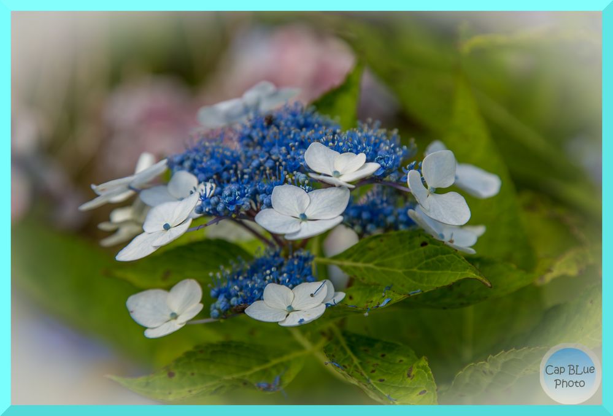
dist the dark green leaf located at (221, 370) to the point at (175, 219)?

2.4 inches

Checking: how far is the pink blurred flower located at (282, 63) from my camera right now?

23.6 inches

how far the pink blurred flower located at (282, 63) from the point at (275, 300)

12.4 inches

